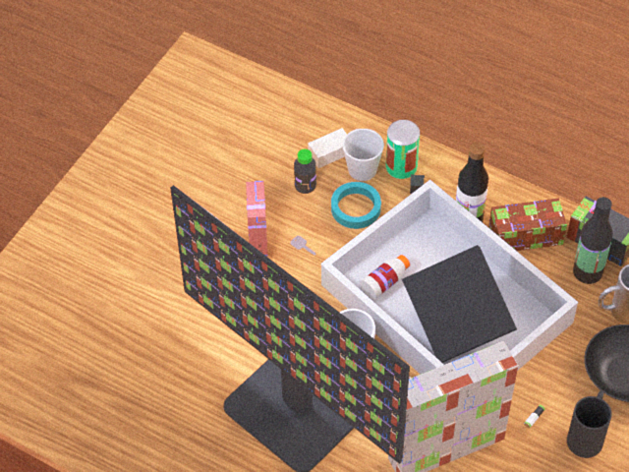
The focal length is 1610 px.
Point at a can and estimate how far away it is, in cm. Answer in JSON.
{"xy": [402, 148], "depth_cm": 326.7}
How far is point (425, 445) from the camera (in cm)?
287.7
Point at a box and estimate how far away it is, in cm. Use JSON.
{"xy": [257, 215], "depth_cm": 309.2}
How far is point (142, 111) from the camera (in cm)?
346.5
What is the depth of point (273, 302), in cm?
275.2
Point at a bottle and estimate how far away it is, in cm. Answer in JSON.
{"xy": [305, 172], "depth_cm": 327.6}
